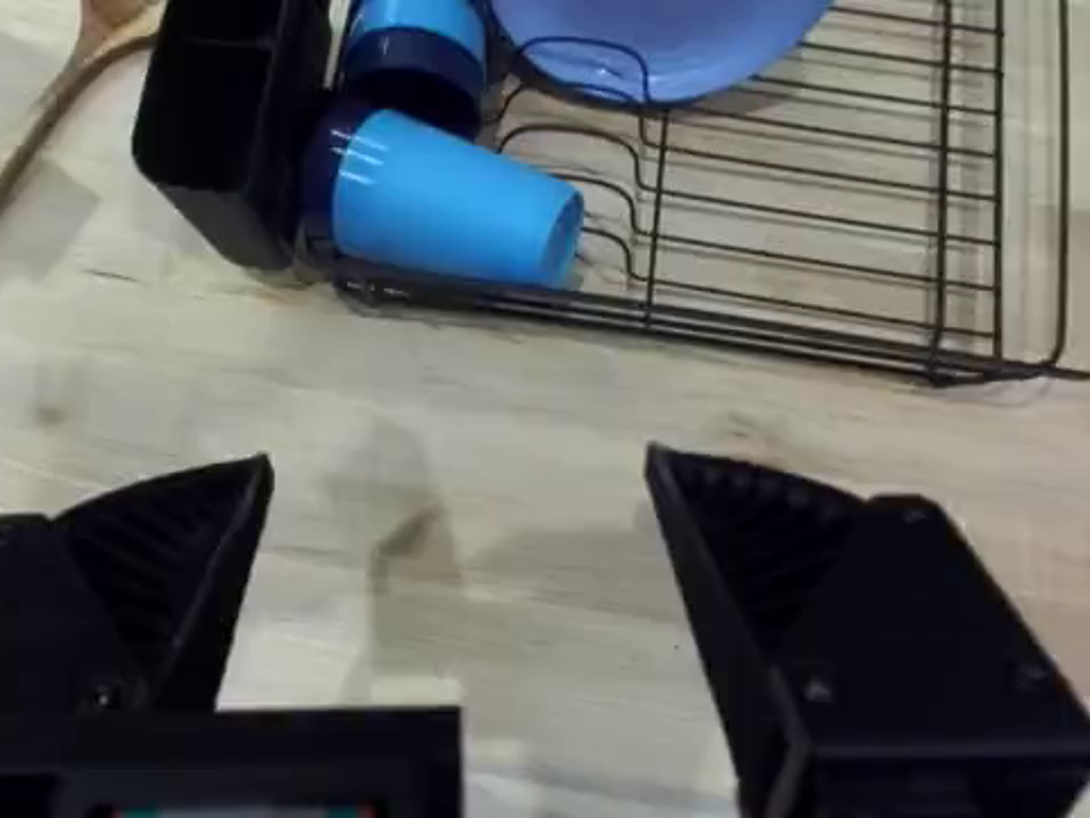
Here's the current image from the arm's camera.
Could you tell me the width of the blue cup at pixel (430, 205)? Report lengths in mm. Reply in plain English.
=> The physical width of the blue cup at pixel (430, 205) comes out to 62 millimetres.
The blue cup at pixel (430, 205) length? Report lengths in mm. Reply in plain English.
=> The overall length of the blue cup at pixel (430, 205) works out to 130 millimetres.
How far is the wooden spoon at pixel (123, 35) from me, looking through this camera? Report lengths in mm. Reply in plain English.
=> The distance between the lens and the wooden spoon at pixel (123, 35) is 496 millimetres.
